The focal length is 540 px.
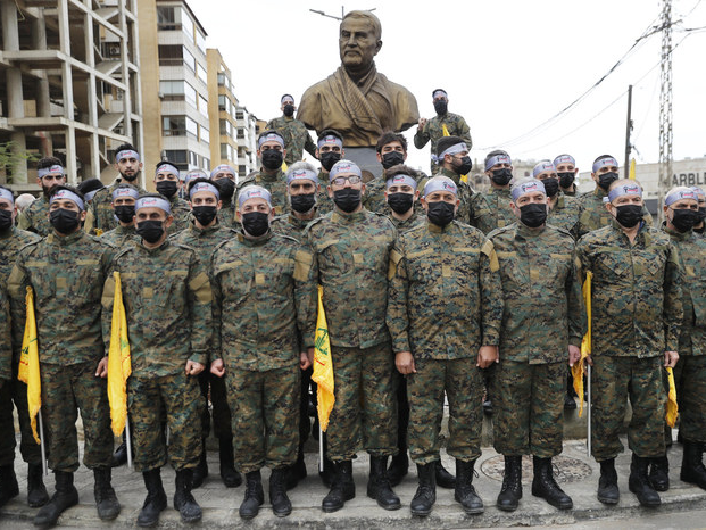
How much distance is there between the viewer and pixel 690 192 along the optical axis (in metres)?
4.75

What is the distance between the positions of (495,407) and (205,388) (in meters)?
2.61

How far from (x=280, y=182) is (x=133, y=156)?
5.64ft

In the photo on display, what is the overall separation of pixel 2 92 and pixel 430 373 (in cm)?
3235

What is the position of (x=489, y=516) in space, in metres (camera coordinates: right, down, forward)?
(1.07, 1.97, 4.26)

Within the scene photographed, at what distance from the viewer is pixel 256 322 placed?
4.22 m

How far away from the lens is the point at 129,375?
4214 millimetres

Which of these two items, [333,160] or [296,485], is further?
[333,160]

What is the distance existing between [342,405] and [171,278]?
168cm

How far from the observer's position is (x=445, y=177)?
4.45 meters

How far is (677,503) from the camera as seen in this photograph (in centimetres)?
447

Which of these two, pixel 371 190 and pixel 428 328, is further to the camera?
pixel 371 190

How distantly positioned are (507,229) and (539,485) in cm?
212

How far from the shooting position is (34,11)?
25.7m

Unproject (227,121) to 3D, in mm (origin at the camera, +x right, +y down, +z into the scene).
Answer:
(-12079, -13888, 52239)

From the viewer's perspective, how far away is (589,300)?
456 cm

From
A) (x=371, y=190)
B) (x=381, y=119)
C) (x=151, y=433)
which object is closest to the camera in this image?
(x=151, y=433)

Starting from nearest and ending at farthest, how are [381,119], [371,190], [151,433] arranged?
1. [151,433]
2. [371,190]
3. [381,119]

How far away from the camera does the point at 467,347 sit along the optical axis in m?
4.23

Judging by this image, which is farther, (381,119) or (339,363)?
(381,119)

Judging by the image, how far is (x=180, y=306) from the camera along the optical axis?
426 cm

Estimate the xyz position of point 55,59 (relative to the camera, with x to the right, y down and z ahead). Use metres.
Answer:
(-13.59, -9.36, 24.59)

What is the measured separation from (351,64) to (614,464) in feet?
19.3
